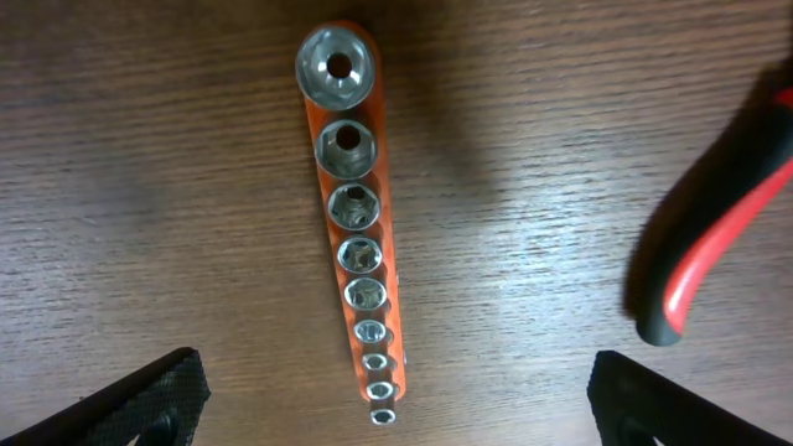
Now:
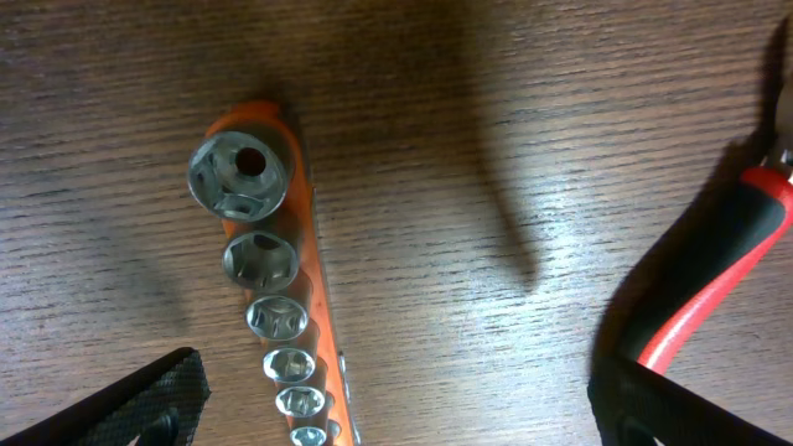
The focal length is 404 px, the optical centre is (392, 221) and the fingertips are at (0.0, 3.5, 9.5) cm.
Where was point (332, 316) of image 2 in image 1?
[390, 230]
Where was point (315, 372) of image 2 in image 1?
[381, 265]
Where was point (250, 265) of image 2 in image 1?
[334, 157]
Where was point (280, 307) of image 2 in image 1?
[353, 206]
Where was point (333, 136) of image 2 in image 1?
[404, 55]
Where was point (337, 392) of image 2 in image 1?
[394, 300]
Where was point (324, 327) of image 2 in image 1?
[386, 231]
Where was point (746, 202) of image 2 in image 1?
[778, 123]
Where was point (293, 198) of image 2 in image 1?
[371, 103]
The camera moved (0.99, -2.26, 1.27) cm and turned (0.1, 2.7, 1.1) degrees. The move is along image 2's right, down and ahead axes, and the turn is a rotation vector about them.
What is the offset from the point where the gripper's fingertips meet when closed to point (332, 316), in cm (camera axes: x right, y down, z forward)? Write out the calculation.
Match in image 1: (390, 230)
Lens distortion: small
Corrected for the turn = (390, 230) rotated by (-0.1, -2.7, -1.1) degrees = (371, 231)
Disparity in y = 231 - 316 = -85 px
Pixels from centre = 231 - 221 = 10 px
Depth = (focal length · move down - pixels from centre · move ahead) / disparity = (404 · (-2.26) - 10 · 1.27) / (-85) = (-913.04 - 12.7) / (-85) = -925.74 / (-85) = 10.9 cm
Right of the camera = (x - centre x) · depth / focal length = (332 - 392) · 10.9 / 404 = -1.6 cm
Down from the camera = (y - centre y) · depth / focal length = (316 - 221) · 10.9 / 404 = 2.6 cm
From the fingertips = (right, down, depth) - fingertips = (-1.6, 2.6, 10.9) - (0.0, 3.5, 9.5) = (-1.6, -0.9, 1.4) cm
Would closing now pinch that exact spot? no
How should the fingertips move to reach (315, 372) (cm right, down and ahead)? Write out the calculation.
Match in image 1: (381, 265)
Lens distortion: small
Corrected for the turn = (381, 265) rotated by (-0.1, -2.7, -1.1) degrees = (363, 266)
Disparity in y = 266 - 372 = -106 px
Pixels from centre = 266 - 221 = 45 px
Depth = (focal length · move down - pixels from centre · move ahead) / disparity = (404 · (-2.26) - 45 · 1.27) / (-106) = (-913.04 - 57.15) / (-106) = -970.19 / (-106) = 9.2 cm
Right of the camera = (x - centre x) · depth / focal length = (315 - 392) · 9.2 / 404 = -1.8 cm
Down from the camera = (y - centre y) · depth / focal length = (372 - 221) · 9.2 / 404 = 3.4 cm
From the fingertips = (right, down, depth) - fingertips = (-1.8, 3.4, 9.2) - (0.0, 3.5, 9.5) = (-1.8, -0.1, -0.3) cm
Would closing now pinch that exact spot? yes
